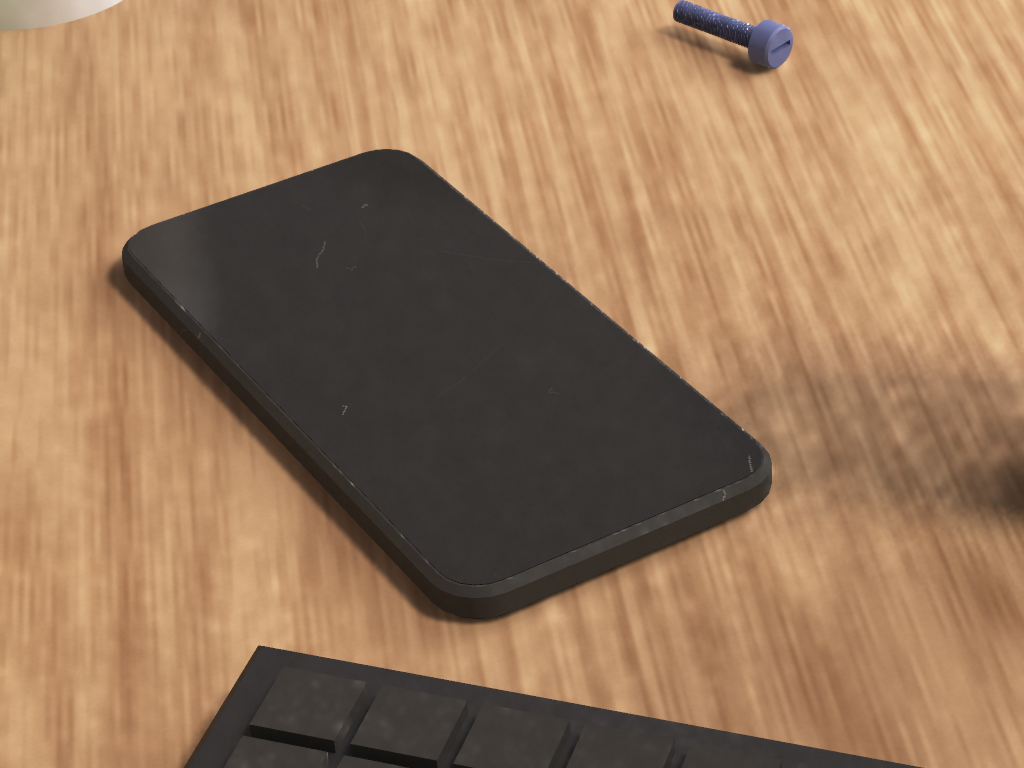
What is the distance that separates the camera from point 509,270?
631 millimetres

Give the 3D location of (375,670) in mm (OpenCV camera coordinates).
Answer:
(-25, 52, 514)

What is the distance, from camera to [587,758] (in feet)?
1.60

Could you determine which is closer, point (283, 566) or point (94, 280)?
point (283, 566)

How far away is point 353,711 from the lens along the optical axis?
50.2cm

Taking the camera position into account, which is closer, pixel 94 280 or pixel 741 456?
pixel 741 456

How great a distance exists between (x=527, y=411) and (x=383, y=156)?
0.11 meters

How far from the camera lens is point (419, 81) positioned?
28.39 inches

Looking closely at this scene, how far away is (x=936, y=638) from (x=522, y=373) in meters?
0.11

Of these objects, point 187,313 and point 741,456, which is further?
point 187,313

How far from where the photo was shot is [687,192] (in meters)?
0.67

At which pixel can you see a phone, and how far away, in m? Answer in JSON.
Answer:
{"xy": [444, 381], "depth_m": 0.597}

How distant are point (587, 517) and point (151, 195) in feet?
0.58

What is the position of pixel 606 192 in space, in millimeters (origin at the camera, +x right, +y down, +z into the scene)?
(22, -45, 672)

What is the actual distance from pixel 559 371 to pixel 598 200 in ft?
0.27

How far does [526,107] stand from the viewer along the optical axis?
70.7 centimetres

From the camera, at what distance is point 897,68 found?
2.344 ft

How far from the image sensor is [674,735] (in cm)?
49.6
